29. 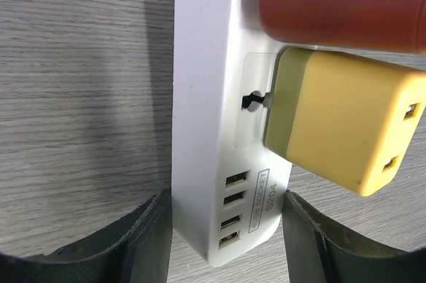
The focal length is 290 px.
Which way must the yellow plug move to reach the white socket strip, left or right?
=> Left.
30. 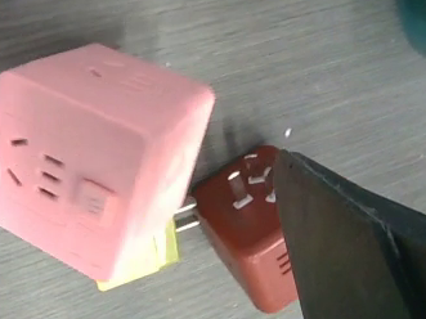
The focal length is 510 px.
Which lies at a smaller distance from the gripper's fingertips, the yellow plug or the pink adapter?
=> The pink adapter.
